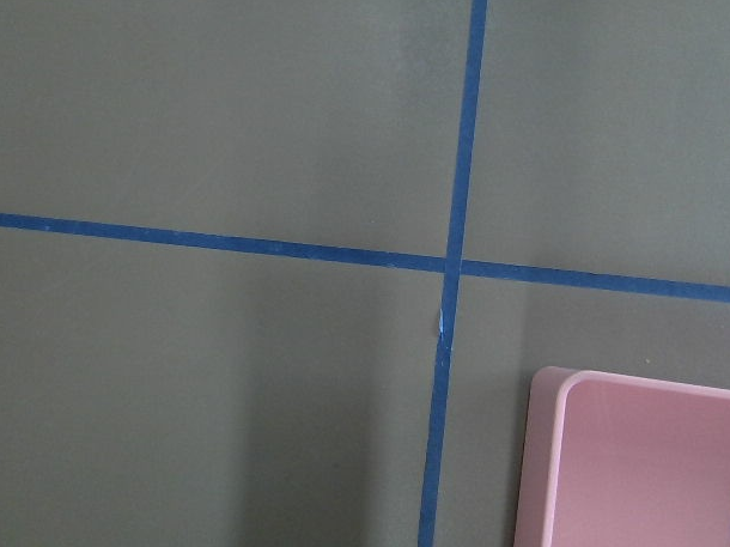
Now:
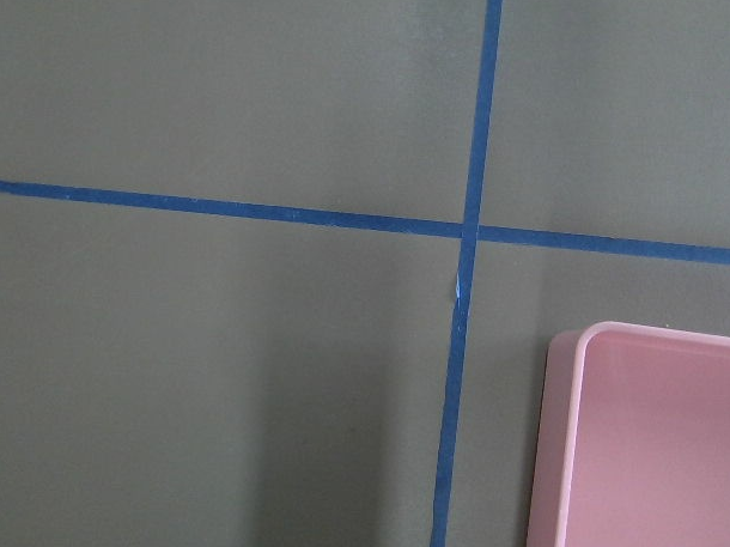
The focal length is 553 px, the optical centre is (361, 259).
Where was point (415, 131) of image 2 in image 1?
[398, 164]
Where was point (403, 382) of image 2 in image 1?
[387, 417]
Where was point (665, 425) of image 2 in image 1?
[647, 460]
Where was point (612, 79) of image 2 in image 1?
[593, 114]
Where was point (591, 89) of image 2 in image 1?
[573, 124]
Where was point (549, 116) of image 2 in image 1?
[531, 151]
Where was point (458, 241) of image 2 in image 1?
[441, 275]
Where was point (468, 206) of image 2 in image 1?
[451, 240]
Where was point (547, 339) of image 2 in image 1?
[530, 374]
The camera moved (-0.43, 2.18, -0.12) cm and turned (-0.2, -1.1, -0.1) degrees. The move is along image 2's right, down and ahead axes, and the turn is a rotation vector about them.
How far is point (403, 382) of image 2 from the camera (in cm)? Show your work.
Match in image 1: (387, 417)
Lens distortion: small
Corrected for the turn = (387, 417) rotated by (0.2, 1.1, 0.1) degrees = (397, 415)
Parallax in y = 415 - 382 = 33 px
Pixels from centre = 415 - 259 = 156 px
Depth = (focal length * move down - pixels from centre * move ahead) / parallax = (553 * 2.18 - 156 * (-0.12)) / 33 = (1205.54 - (-18.72)) / 33 = 1224.26 / 33 = 37.1 cm
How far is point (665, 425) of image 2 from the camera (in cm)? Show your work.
Match in image 1: (647, 460)
Lens distortion: small
Corrected for the turn = (647, 460) rotated by (0.2, 1.1, 0.1) degrees = (660, 460)
Parallax in y = 460 - 425 = 35 px
Pixels from centre = 460 - 259 = 201 px
Depth = (focal length * move down - pixels from centre * move ahead) / parallax = (553 * 2.18 - 201 * (-0.12)) / 35 = (1205.54 - (-24.12)) / 35 = 1229.66 / 35 = 35.1 cm
